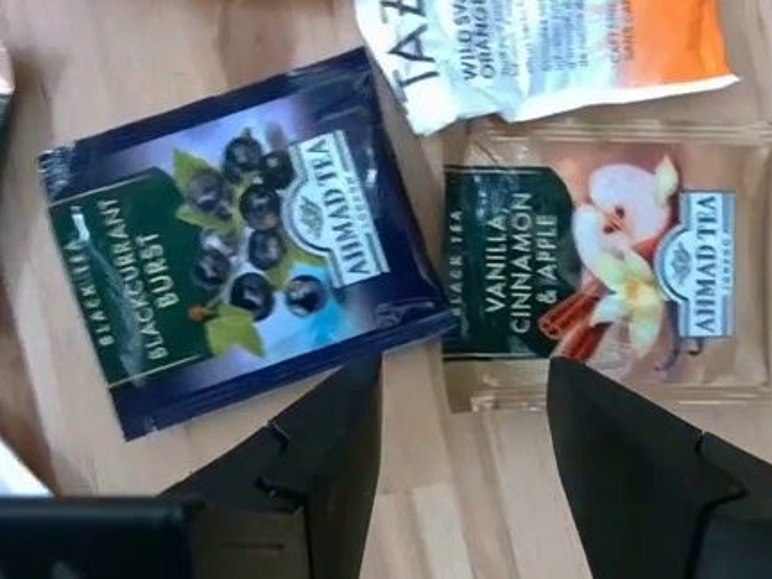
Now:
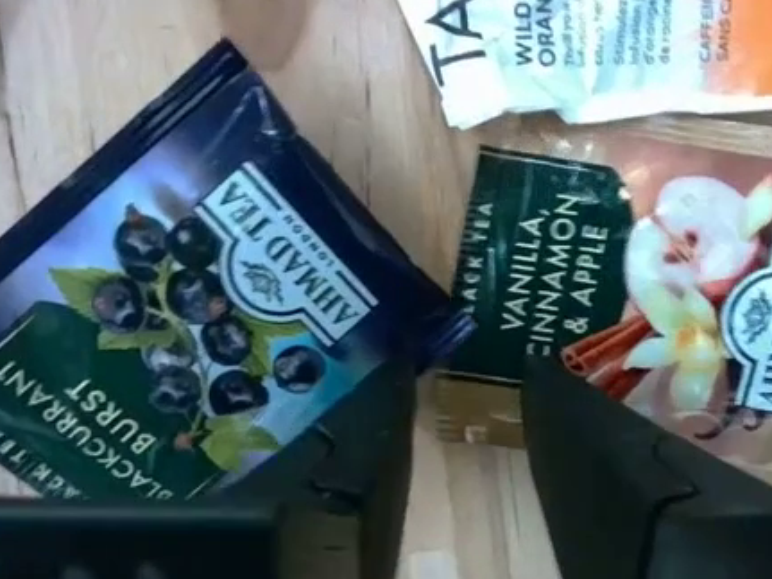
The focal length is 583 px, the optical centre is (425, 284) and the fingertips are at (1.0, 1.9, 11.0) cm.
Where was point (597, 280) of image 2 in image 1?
[556, 257]
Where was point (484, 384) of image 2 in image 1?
[479, 362]
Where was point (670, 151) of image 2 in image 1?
[590, 148]
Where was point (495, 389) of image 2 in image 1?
[490, 364]
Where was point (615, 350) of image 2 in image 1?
[580, 312]
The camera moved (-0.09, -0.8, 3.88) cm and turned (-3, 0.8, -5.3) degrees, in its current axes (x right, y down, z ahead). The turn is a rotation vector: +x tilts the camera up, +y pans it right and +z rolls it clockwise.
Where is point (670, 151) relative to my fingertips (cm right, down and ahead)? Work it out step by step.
In image 1: (590, 148)
Lens distortion: small
With the camera's turn undone = (590, 148) rotated by (3, -0.8, 5.3) degrees = (597, 132)
Parallax in x = 597 - 670 = -73 px
Pixels from centre = 597 - 425 = 172 px
Depth = (focal length * move right - pixels from centre * move ahead) / parallax = (583 * (-0.09) - 172 * 3.88) / (-73) = (-52.47 - 667.36) / (-73) = -719.83 / (-73) = 9.9 cm
Right of the camera = (x - centre x) * depth / focal length = (670 - 425) * 9.9 / 583 = 4.2 cm
Down from the camera = (y - centre y) * depth / focal length = (151 - 284) * 9.9 / 583 = -2.3 cm
From the fingertips = (right, down, depth) - fingertips = (4.2, -2.3, 9.9) - (1.0, 1.9, 11.0) = (3.2, -4.2, -1.1) cm
If I closed now, would that point be between the fingertips? no
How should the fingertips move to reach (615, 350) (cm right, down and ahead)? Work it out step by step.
In image 1: (580, 312)
Lens distortion: small
With the camera's turn undone = (580, 312) rotated by (3, -0.8, 5.3) degrees = (569, 295)
Parallax in y = 295 - 350 = -55 px
Pixels from centre = 295 - 284 = 11 px
Depth = (focal length * move down - pixels from centre * move ahead) / parallax = (583 * (-0.8) - 11 * 3.88) / (-55) = (-466.4 - 42.68) / (-55) = -509.08 / (-55) = 9.3 cm
Right of the camera = (x - centre x) * depth / focal length = (615 - 425) * 9.3 / 583 = 3.0 cm
Down from the camera = (y - centre y) * depth / focal length = (350 - 284) * 9.3 / 583 = 1.1 cm
From the fingertips = (right, down, depth) - fingertips = (3.0, 1.1, 9.3) - (1.0, 1.9, 11.0) = (2.0, -0.8, -1.7) cm
If I closed now, would that point be between the fingertips? maybe
